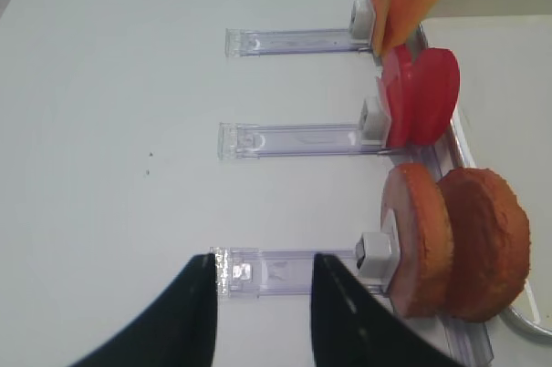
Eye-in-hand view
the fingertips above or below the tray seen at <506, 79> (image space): below
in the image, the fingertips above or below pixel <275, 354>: above
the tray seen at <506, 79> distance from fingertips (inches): 15.9
